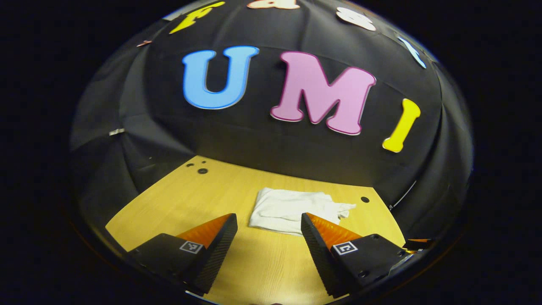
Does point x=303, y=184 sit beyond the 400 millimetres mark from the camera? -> yes
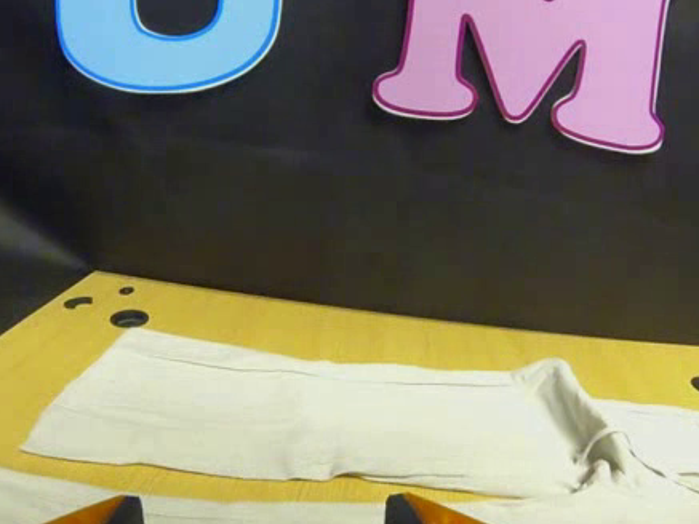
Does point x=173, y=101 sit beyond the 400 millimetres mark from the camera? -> yes
